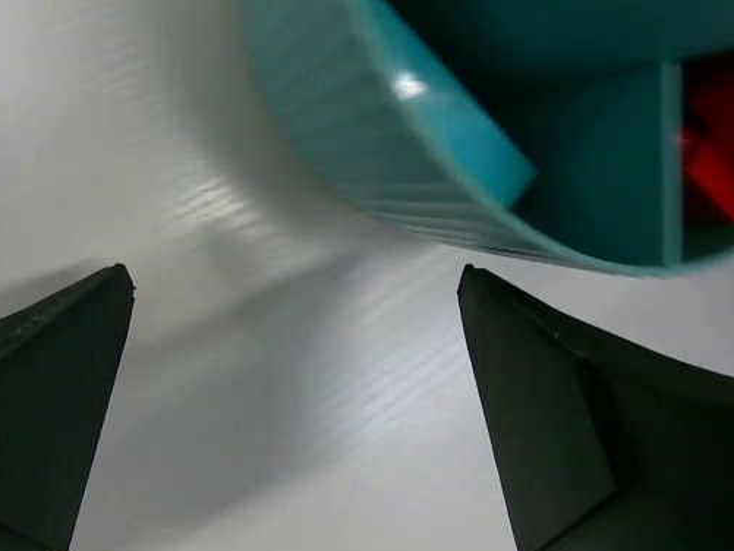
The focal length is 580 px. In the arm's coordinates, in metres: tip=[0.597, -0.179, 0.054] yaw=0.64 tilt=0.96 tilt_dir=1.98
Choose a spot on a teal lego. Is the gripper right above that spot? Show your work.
Teal lego: pixel (446, 122)
Where the gripper would land: (263, 275)
Gap right in the picture ≈ 0.029 m
Gap up in the picture ≈ 0.037 m
Picture right, in the arm's axes = (cos(yaw), sin(yaw)) = (cos(0.64), sin(0.64)) = (0.802, 0.597)
Picture up, in the arm's axes = (-sin(yaw), cos(yaw)) = (-0.597, 0.802)
Move = gap right × picture right + gap up × picture up = 0.029 × (0.802, 0.597) + 0.037 × (-0.597, 0.802) = (0.001, 0.047) m
Target = tip + move = (0.597, -0.179) + (0.001, 0.047) = (0.598, -0.132) m
Length of the move = √(0.001² + 0.047²) = 0.047 m
Lined up (within 0.02 m)? 0.047 ≥ 0.02, so no
